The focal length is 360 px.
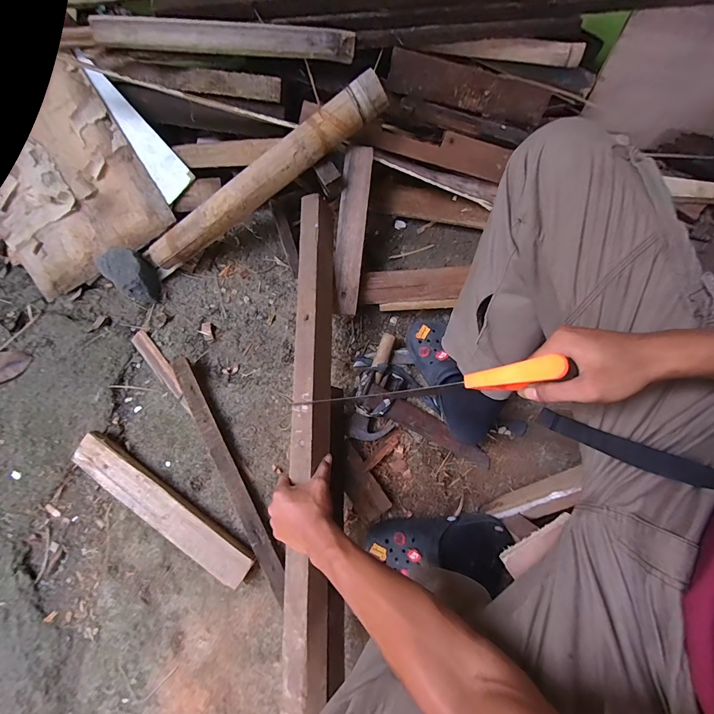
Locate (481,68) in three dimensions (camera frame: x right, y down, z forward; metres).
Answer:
(0.237, -0.548, 0.690)

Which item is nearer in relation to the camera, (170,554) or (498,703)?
(498,703)

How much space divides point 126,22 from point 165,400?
688 mm

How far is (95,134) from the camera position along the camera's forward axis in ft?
2.40

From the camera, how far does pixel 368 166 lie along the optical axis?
675mm

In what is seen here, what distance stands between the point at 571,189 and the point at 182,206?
2.397ft

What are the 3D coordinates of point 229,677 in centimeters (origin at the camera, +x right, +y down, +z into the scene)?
(-22.4, 56.4, 63.9)

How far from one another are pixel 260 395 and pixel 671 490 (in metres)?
0.64

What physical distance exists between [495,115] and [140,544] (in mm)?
1079

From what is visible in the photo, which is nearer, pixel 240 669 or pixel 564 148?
pixel 564 148

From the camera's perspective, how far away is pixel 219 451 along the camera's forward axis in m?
0.69

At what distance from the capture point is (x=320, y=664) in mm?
522

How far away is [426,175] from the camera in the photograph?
0.74 metres

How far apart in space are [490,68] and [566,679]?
93.2 cm

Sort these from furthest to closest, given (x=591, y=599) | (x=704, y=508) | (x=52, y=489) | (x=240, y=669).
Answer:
(x=52, y=489) → (x=240, y=669) → (x=591, y=599) → (x=704, y=508)

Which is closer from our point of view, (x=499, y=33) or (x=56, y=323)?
(x=499, y=33)

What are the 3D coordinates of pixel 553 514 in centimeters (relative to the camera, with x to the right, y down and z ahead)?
(33.1, 26.6, 61.3)

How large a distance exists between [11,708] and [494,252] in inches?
42.90

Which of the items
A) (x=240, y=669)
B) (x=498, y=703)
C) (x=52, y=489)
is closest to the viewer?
(x=498, y=703)

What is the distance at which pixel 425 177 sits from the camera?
729mm

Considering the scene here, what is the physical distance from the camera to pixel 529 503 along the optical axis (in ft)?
2.08

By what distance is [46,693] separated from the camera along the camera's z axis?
25.09 inches

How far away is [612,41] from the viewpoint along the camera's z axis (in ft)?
2.27
